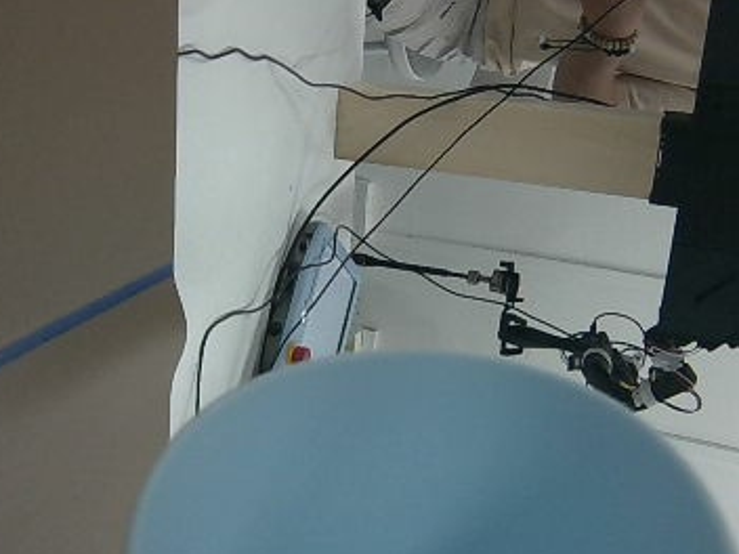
> What depth would a depth sensor at the camera report for the surface at 19,110 (centimetres)? Just the number.
48.7
> Which sits closer to the camera, the surface at 43,89 or the surface at 555,160, in this frame?
surface at 43,89
> what is distance between the surface at 555,160 and the surface at 534,1
Report lengths in centimetres. Just the number.
39.4
> distance camera the surface at 282,80
Report lengths in centimetres. Just the number.
106.0
> Depth to the surface at 549,137, please. Report lengths in centimetres. Just the number.
117.2
> Tell me the distance between the surface at 549,137 and the surface at 43,89. Report lengths in centimetres. Just the number.
77.6
> For this image, is the surface at 255,286 less than 60 cm away from the camera? True or false?
false
